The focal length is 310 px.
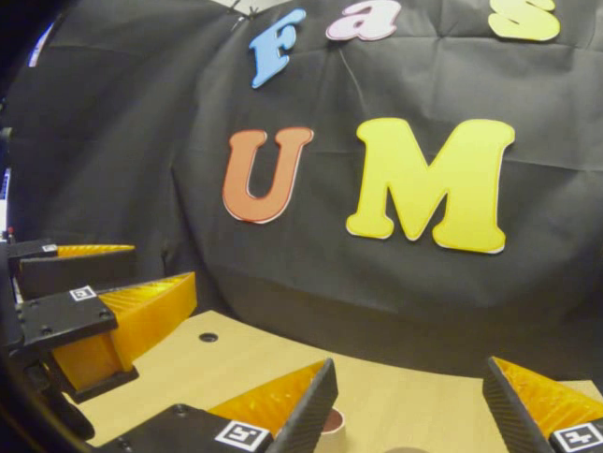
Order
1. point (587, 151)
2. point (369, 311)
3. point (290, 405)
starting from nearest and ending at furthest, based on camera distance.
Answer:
point (290, 405) → point (587, 151) → point (369, 311)

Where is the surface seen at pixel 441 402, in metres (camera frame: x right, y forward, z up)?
(0.247, 0.469, -0.415)

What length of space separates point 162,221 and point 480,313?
3.854 ft

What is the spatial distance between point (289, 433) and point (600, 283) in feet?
2.06

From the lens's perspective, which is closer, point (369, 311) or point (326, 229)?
point (369, 311)

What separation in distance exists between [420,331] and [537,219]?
1.269 feet

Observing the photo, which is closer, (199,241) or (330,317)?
(330,317)

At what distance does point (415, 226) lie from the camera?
627 mm

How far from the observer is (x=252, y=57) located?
1.02m

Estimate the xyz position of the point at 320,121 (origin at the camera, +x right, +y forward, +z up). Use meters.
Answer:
(0.034, 0.814, 0.334)

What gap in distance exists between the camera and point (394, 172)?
657mm

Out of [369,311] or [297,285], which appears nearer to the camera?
[369,311]

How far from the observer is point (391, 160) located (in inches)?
26.08

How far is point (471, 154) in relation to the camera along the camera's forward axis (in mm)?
538

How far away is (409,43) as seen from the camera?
25.60 inches

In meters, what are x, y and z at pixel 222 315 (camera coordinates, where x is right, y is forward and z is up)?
(-0.282, 0.947, -0.320)

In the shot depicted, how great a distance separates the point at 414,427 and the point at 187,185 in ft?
3.59

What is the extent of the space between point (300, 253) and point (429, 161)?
0.43m

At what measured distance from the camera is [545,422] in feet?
0.18

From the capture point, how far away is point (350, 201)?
74.1 cm

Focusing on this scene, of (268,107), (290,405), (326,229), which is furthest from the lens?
(268,107)

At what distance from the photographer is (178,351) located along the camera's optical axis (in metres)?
0.69

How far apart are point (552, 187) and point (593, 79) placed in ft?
1.14
